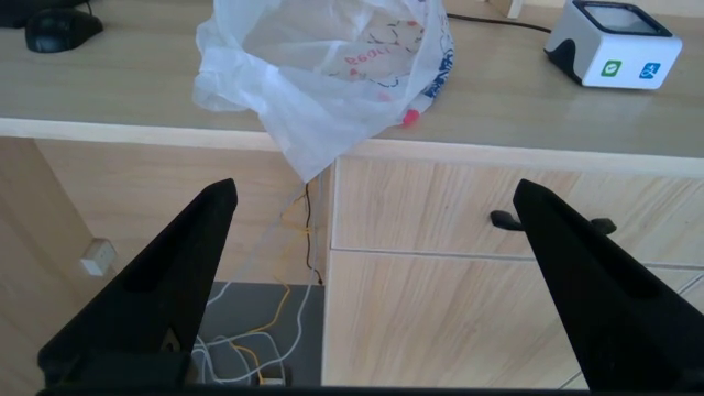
Operator: So how far is pixel [188, 95] from pixel [645, 136] (cm)? Round it.
Robot: Roughly 43 cm
Operator: Is it pixel [645, 136] or pixel [78, 305] that's farther from the camera?
Robot: Pixel [78, 305]
Operator: how far is it pixel [330, 321] to pixel [450, 363]
Answer in cm. Round it.
Robot: Roughly 23 cm
Operator: Assess if pixel [188, 95] is at a larger distance from the camera than pixel [266, 184]. Write 1 for yes and 0 for no.
Robot: 0
Operator: Along the camera's depth axis, how much farther is pixel [450, 363] than pixel [330, 321] (cm)? Round it.
Robot: Roughly 9 cm
Operator: How far back from the lens is pixel [514, 286] (cm)? Round it.
Robot: Roughly 45 cm
